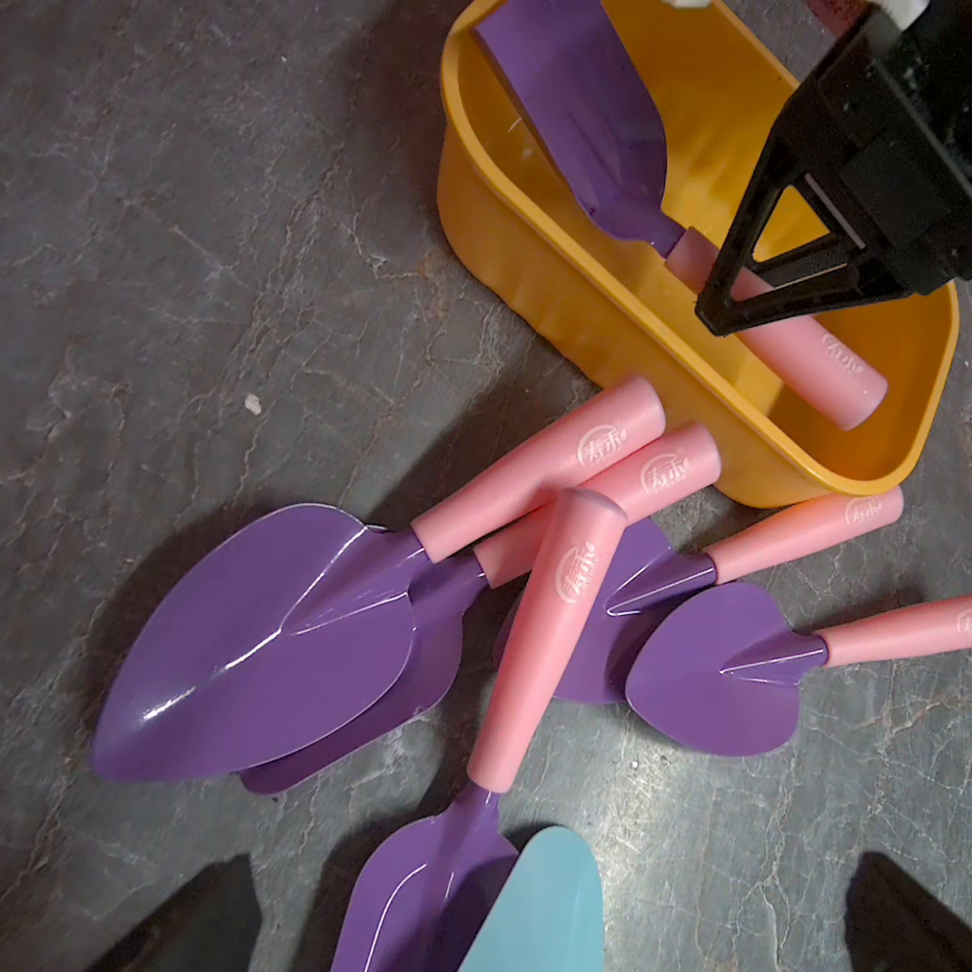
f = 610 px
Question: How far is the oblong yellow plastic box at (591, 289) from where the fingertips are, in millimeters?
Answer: Approximately 193 mm

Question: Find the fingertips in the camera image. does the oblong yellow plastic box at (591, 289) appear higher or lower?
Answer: Higher

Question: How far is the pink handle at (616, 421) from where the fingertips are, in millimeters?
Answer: Approximately 164 mm

